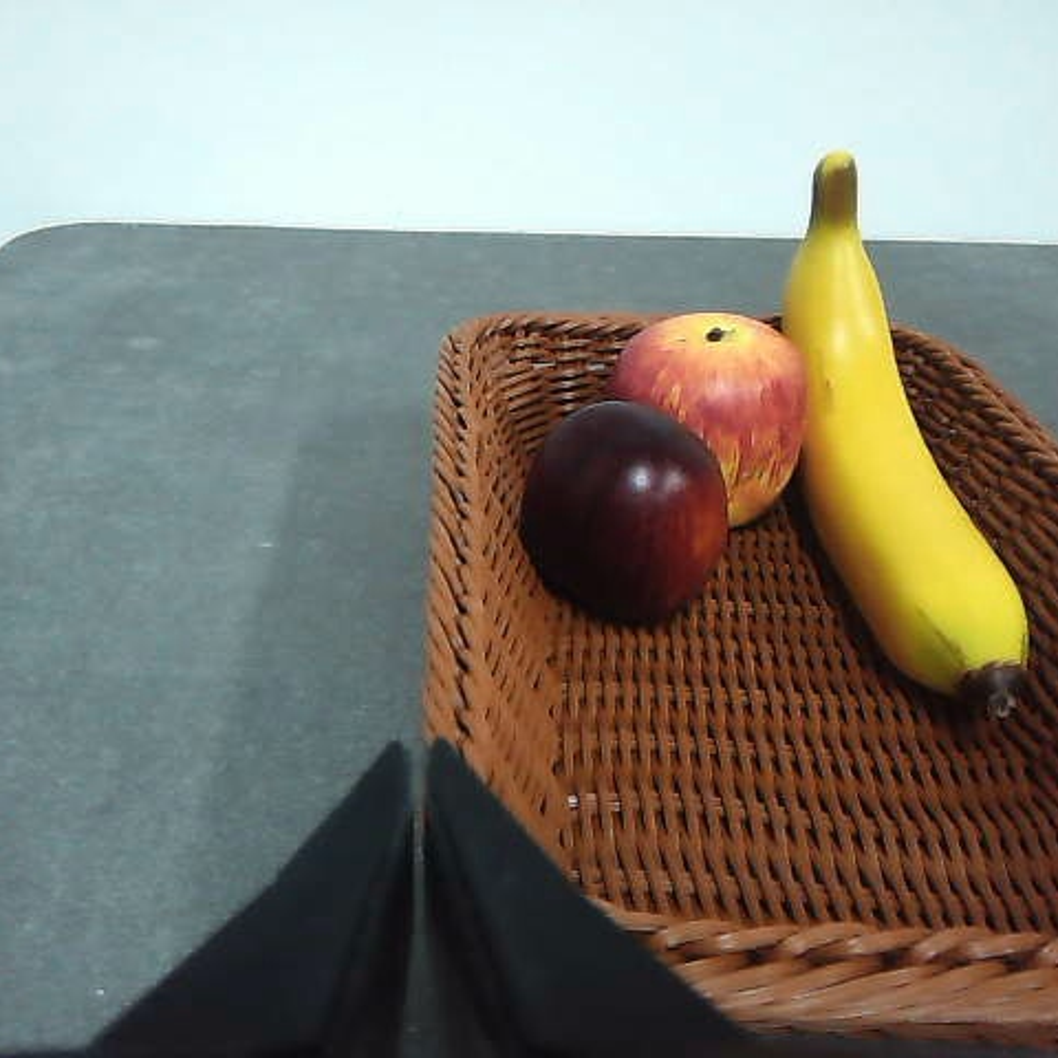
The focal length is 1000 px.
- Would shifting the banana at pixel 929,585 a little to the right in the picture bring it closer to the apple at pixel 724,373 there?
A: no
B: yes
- A
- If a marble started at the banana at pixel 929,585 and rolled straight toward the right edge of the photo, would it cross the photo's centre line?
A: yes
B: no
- B
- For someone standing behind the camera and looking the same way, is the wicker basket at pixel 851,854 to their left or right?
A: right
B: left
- A
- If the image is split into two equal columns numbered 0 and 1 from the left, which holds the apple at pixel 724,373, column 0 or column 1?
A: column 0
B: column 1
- B
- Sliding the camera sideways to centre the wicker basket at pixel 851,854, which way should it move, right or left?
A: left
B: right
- B
